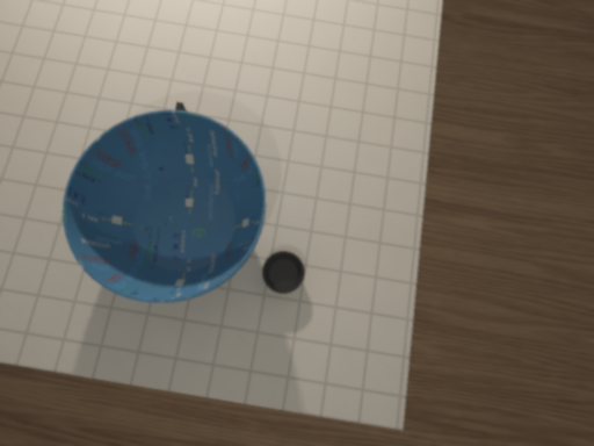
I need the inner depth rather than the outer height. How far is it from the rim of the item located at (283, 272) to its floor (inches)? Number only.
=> 0.5
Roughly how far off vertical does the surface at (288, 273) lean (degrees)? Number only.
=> 90
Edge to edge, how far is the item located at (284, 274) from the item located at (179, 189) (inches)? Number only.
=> 1.2
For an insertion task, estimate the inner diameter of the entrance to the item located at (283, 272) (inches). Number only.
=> 1.8
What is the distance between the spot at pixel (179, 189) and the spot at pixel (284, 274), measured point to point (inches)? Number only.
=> 6.6
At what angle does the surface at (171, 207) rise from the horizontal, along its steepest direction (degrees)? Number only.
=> 0
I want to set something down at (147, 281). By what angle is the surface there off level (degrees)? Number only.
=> 57
